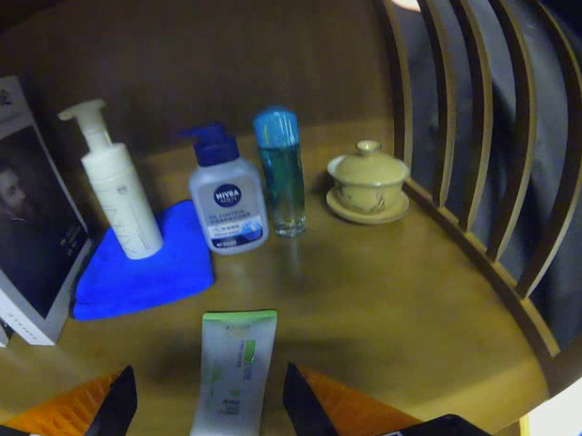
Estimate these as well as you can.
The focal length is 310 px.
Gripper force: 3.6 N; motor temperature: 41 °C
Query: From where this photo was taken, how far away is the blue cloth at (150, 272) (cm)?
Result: Roughly 24.3 centimeters.
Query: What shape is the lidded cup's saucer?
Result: Round
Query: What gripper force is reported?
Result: 3.6 N
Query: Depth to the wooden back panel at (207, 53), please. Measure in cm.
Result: I'd say 27.6 centimeters.
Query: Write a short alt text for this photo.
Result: Toiletries and a lidded cup on a wooden surface
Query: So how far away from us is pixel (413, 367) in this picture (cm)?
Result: 17.6 centimeters.
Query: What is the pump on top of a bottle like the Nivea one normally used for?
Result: It is pressed to dispense the bottle's contents.
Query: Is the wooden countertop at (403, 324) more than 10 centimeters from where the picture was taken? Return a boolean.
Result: true
